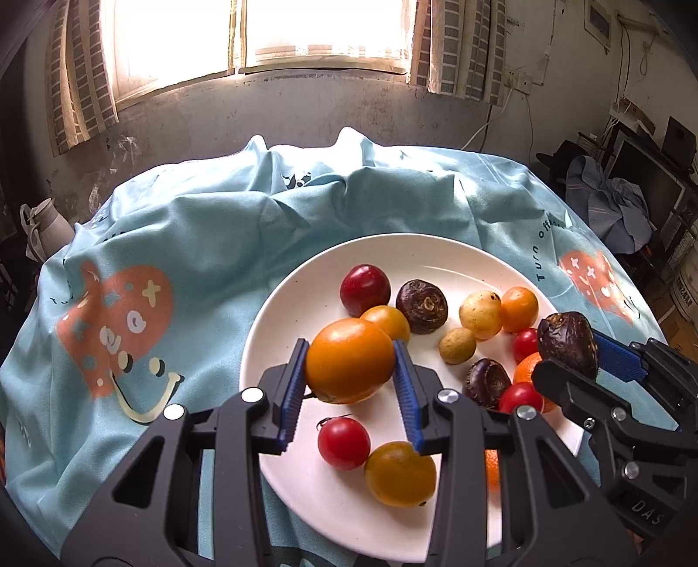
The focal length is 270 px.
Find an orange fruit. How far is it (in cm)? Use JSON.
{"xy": [350, 359], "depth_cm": 9.7}
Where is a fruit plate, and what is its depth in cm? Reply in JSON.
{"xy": [335, 503], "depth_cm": 10.7}
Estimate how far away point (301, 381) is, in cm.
9.7
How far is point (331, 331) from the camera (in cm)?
10.6
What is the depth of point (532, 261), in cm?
26.5
